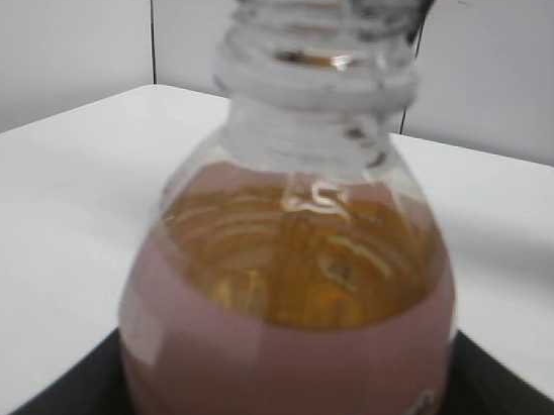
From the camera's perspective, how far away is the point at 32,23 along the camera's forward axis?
1.799 ft

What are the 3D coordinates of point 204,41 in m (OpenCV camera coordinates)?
(-0.096, -0.221, 0.662)

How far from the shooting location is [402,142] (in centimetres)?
56.4

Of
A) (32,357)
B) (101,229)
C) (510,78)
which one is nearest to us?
(32,357)

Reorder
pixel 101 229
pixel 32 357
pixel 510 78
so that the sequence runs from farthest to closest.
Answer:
pixel 510 78 > pixel 101 229 > pixel 32 357

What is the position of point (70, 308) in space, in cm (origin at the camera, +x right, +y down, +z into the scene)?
(-12.1, 5.9, 29.2)

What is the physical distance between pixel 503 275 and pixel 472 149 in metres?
0.26

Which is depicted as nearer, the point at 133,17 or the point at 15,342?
the point at 15,342

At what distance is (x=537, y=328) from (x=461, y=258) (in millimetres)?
71

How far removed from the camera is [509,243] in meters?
0.40

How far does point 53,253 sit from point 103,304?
64mm

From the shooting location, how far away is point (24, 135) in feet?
1.57

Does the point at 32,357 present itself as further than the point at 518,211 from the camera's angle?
No

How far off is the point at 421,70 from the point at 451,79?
3.5 centimetres

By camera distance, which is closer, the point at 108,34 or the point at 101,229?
the point at 101,229

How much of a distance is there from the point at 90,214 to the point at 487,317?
0.29 meters

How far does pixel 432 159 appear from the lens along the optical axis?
53.3 cm

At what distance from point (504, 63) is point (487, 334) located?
0.35 metres

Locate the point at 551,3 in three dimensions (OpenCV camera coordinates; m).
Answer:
(0.272, -0.203, 0.497)

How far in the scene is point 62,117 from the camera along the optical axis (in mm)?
531

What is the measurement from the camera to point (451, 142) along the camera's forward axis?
0.59 m

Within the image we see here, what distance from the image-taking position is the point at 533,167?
1.854ft

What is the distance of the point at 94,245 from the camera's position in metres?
0.35
